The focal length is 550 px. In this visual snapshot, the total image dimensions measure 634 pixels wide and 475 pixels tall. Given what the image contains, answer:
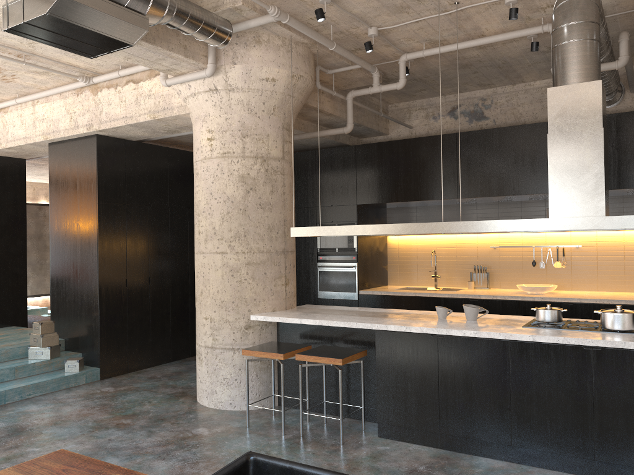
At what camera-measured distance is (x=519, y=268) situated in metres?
7.59

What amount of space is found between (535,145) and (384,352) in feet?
11.5

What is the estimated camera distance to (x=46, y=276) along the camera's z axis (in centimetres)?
1513

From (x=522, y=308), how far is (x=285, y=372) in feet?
9.98

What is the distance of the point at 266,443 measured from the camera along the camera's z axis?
449 centimetres

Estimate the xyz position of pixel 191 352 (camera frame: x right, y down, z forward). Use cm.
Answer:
(-184, 168, 800)

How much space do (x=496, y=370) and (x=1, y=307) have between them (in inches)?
287

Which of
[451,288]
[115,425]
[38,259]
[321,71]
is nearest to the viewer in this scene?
[115,425]

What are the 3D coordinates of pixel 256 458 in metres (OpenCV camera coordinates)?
(-0.26, 0.94, 2.33)

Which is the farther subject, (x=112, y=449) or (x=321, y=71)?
(x=321, y=71)

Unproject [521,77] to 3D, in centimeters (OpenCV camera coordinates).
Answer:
(271, -213, 728)

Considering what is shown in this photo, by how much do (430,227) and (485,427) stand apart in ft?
5.24

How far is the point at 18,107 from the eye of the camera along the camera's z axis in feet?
24.2

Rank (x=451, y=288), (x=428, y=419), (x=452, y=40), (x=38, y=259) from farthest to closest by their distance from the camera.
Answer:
(x=38, y=259) → (x=451, y=288) → (x=452, y=40) → (x=428, y=419)

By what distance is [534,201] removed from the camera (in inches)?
295

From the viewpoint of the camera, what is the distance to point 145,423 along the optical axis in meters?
5.04

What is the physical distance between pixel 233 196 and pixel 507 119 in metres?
4.34

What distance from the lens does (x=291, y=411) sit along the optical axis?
17.5 feet

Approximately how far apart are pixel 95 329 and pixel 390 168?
171 inches

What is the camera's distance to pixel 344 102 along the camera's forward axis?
292 inches

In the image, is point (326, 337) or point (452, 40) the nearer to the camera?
point (326, 337)

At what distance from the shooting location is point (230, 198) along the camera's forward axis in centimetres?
543

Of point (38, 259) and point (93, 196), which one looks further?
point (38, 259)
